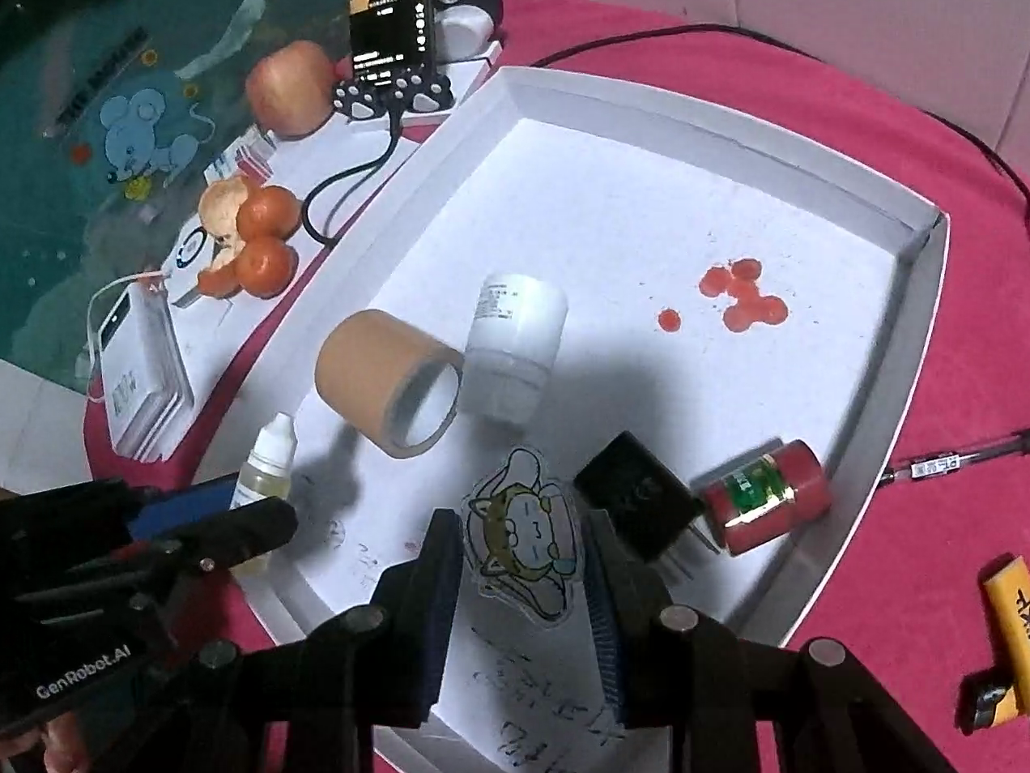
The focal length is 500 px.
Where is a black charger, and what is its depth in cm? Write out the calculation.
Pixel: (634, 494)
Endpoints: (596, 455), (678, 537)
Size in pixels = √((678 − 596)² + (537 − 455)²) = 116 px
Physical size ≈ 4.2 cm
Depth = focal length × physical size / size in pixels = 500 × 4.2 / 116 = 18.1 cm
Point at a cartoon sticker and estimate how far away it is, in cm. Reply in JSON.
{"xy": [522, 531], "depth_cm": 11.9}
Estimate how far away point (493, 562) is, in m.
0.12
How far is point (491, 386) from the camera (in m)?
0.19
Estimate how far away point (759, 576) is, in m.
0.16
